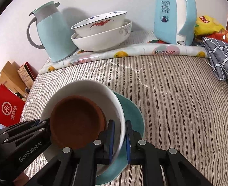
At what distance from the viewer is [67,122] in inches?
4.58

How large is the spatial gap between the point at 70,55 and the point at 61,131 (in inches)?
12.57

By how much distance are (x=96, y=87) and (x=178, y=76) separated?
0.186 m

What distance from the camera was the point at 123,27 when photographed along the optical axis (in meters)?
0.211

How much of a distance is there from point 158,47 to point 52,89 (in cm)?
32.2

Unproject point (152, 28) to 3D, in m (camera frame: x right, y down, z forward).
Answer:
(0.160, -0.278, 0.338)

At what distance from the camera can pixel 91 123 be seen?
11.9cm

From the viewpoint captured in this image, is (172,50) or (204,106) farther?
(172,50)

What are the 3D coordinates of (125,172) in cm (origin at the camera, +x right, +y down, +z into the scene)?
(1.7, 12.3, 11.8)

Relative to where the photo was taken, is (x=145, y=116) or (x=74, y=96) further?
(x=145, y=116)

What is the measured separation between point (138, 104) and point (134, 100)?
1.2 cm

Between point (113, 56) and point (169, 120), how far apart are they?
20.4 centimetres

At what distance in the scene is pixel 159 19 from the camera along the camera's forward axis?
22.1 centimetres

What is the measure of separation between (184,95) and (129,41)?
0.243 meters

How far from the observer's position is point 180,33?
0.645ft

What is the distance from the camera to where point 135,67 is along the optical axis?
0.231 meters

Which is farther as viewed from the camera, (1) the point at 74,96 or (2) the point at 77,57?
(2) the point at 77,57

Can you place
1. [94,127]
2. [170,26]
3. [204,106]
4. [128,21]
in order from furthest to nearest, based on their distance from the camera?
[128,21], [170,26], [204,106], [94,127]

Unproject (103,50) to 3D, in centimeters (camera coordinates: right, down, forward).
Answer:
(-3.1, -11.9, 26.3)

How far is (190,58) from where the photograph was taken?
21.6 cm

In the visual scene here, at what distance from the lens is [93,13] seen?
0.304 metres

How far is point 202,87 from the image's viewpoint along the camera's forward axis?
0.163 metres

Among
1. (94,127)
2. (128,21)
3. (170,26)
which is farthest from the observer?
(128,21)
